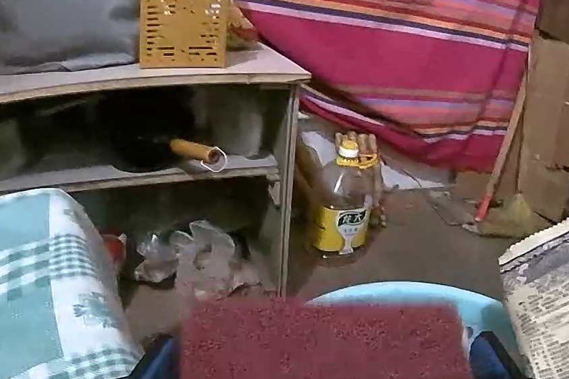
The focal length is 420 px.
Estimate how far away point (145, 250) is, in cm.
86.3
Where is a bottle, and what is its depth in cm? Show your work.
Pixel: (340, 225)
Edges: (336, 257), (352, 139)
Apparent span = √((352 − 336)² + (257 − 139)²) = 119 px
Real span ≈ 31.7 cm
Depth = focal length × real span ÷ apparent span = 420 × 31.7 ÷ 119 = 111.9 cm
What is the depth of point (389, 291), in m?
0.29
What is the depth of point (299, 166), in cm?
113.3
